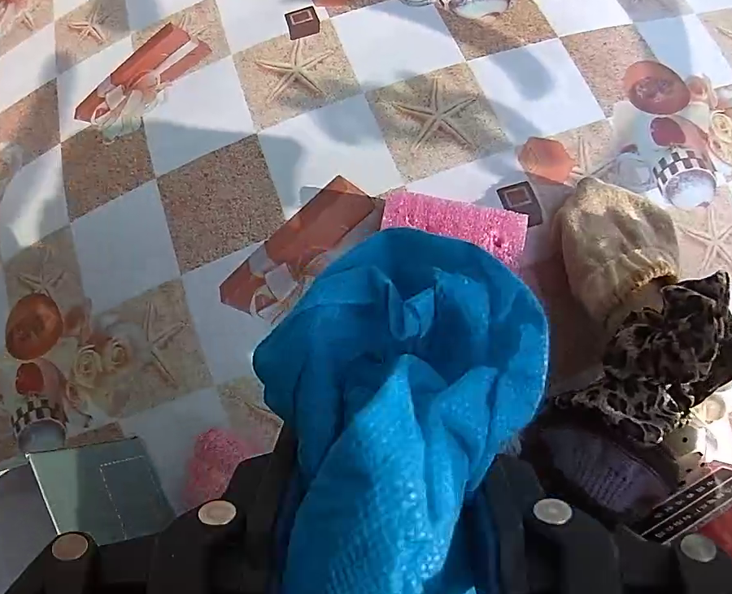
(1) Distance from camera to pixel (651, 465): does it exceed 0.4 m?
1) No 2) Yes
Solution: 1
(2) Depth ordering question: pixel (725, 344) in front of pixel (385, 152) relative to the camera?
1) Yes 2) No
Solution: 1
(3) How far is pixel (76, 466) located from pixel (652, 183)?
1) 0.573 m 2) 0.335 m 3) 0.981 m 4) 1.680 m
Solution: 2
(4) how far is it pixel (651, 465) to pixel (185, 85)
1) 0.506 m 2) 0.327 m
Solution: 2
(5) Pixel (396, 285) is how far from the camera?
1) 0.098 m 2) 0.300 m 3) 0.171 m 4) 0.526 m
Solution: 1
